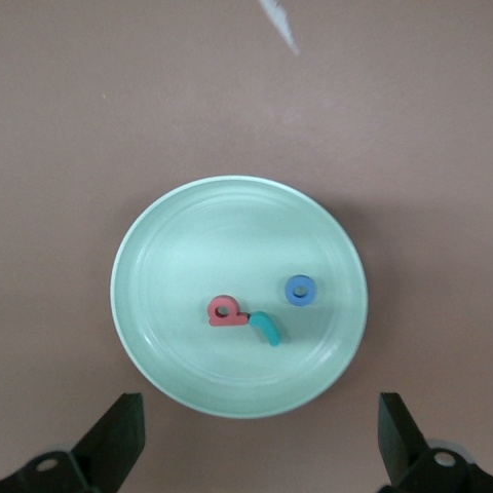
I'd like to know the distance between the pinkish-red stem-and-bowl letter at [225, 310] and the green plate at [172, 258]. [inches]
That's roughly 2.4 inches.

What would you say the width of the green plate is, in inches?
7.8 inches or so.

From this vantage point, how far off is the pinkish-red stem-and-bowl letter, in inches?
About 13.0 inches from the camera.

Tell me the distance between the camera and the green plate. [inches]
Roughly 12.6 inches from the viewpoint.

